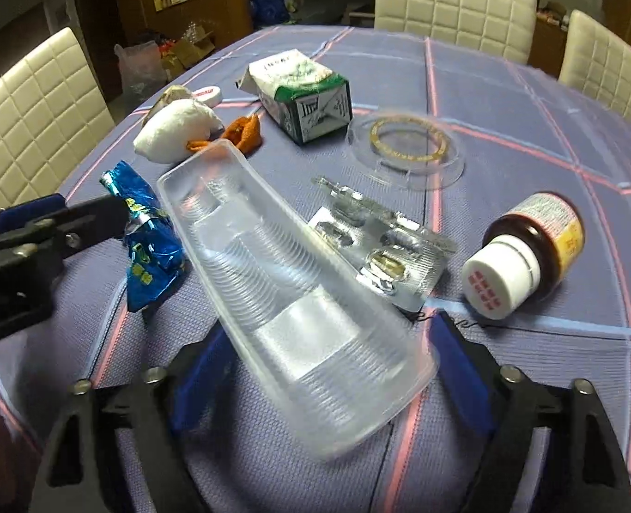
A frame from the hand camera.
Ranking the point at x=292, y=17 and the point at x=120, y=338 by distance from the camera, which comes out farther?
Answer: The point at x=292, y=17
From the camera, how far is the point at x=300, y=463? Round it.
Answer: 0.09 m
Compare the point at x=145, y=259 with the point at x=258, y=226: which one is closer to the camera?
Answer: The point at x=145, y=259
In terms of distance to the camera, which is greater: the point at x=191, y=385 or the point at x=420, y=193?
Answer: The point at x=420, y=193
what is distance between the point at x=191, y=385 and the point at x=145, y=259
Round it.
Answer: 0.08 m
